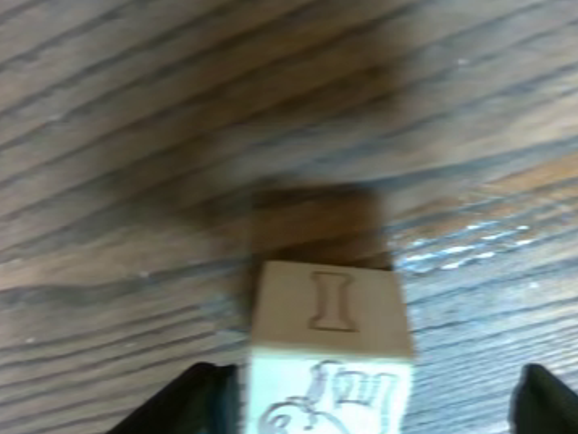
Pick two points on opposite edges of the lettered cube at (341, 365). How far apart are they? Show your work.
Real size ~ 2.9 cm
Endpoints: (251, 358), (412, 371)
Size in pixels = sqrt((412 - 251)**2 + (371 - 358)**2) = 162 px
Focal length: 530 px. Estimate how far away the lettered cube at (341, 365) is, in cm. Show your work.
Distance from the camera = focal length * real size / size in pixels = 530 * 2.9 / 162 = 9.5 cm
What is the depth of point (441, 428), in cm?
14.4
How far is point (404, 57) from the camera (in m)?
0.10
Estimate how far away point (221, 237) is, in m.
0.12
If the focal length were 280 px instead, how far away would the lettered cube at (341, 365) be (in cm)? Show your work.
Distance from the camera = focal length * real size / size in pixels = 280 * 2.9 / 162 = 5.0 cm
